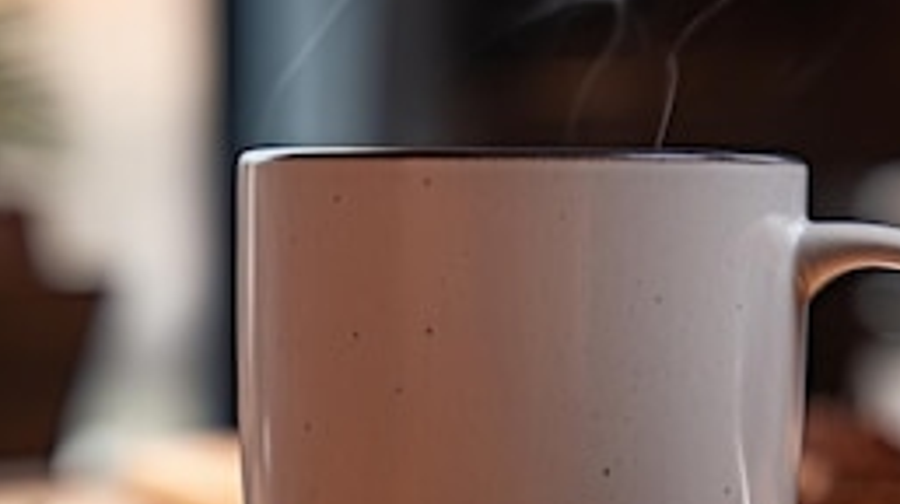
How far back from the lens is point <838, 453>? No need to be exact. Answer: 100 centimetres
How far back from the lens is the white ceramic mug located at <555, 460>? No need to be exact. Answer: 61 centimetres
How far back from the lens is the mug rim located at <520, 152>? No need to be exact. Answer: 61 centimetres
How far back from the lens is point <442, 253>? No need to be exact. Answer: 61 centimetres
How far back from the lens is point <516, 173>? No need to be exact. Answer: 61 centimetres
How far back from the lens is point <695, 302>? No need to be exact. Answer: 62 centimetres
